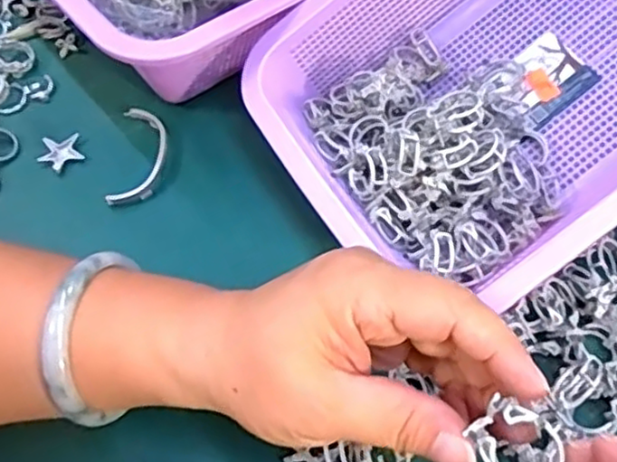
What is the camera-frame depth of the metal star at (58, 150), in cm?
38.1
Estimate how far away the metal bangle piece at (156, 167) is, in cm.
38.1
